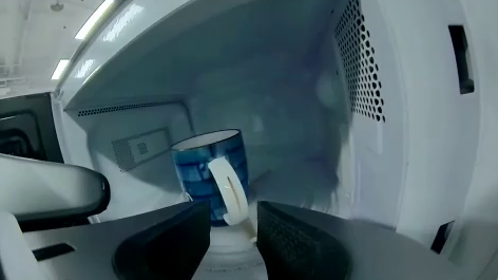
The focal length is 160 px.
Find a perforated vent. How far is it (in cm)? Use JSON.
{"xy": [353, 36], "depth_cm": 6.1}
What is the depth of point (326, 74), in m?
0.138
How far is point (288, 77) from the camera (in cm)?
28.1
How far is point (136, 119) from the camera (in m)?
0.257
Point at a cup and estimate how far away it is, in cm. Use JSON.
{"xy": [210, 162], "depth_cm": 13.0}
